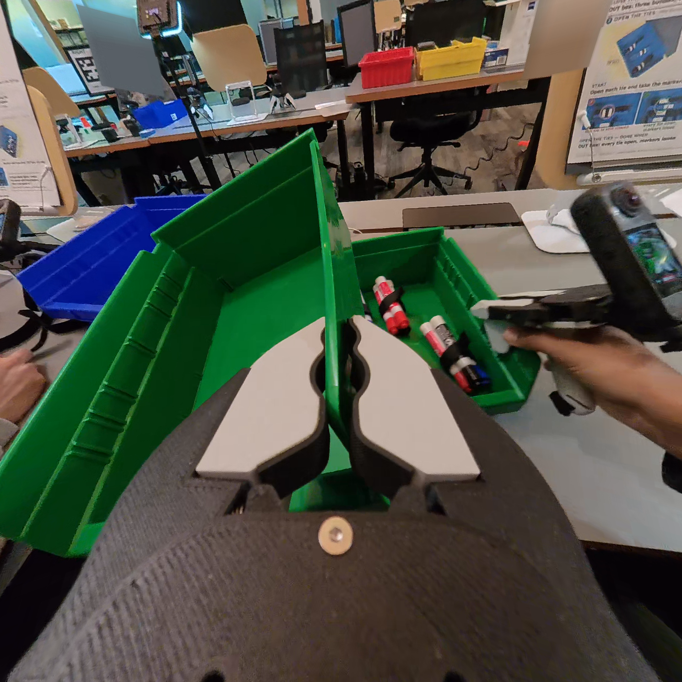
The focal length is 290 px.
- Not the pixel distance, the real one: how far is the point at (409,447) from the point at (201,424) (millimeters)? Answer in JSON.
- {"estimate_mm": 54}
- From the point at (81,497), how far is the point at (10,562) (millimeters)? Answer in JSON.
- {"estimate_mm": 280}
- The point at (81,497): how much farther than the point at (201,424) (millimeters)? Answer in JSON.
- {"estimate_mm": 105}
